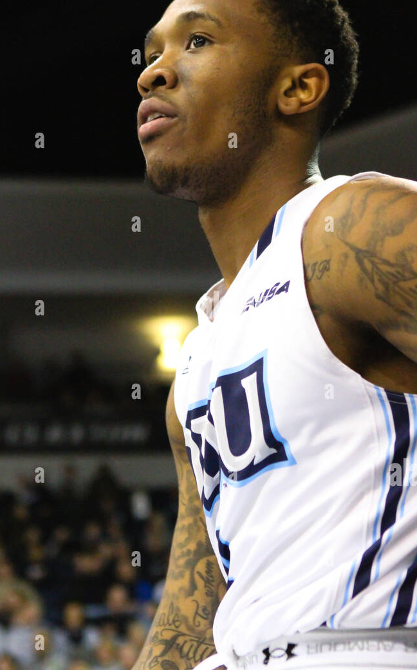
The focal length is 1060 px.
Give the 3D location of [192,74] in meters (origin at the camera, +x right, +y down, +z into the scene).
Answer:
(-0.03, -0.42, 1.72)

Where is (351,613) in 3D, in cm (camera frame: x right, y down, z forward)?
(18, 35, 133)

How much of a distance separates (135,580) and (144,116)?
678 centimetres

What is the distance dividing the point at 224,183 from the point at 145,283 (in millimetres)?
9106

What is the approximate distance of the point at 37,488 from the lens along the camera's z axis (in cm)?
968

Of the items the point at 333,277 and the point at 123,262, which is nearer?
the point at 333,277

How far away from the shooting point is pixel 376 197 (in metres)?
1.34

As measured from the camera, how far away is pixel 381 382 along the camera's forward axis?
1375 millimetres

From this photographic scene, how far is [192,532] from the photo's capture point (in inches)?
73.9

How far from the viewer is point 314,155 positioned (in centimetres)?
181

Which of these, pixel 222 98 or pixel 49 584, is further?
pixel 49 584

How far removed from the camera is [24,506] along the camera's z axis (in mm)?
9231

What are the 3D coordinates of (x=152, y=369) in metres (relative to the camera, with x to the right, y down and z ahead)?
(-0.61, 0.38, 11.63)

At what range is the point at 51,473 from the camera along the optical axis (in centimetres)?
1010

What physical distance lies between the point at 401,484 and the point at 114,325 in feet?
34.9

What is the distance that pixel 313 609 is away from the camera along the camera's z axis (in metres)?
1.35

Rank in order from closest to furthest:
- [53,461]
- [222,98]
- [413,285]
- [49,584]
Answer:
[413,285]
[222,98]
[49,584]
[53,461]

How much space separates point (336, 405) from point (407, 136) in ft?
25.1

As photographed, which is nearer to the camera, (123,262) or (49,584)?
(49,584)

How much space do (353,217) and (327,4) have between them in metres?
0.72

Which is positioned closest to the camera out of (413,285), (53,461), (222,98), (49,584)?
(413,285)

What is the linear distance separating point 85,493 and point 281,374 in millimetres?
8524

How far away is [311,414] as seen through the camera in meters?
1.38
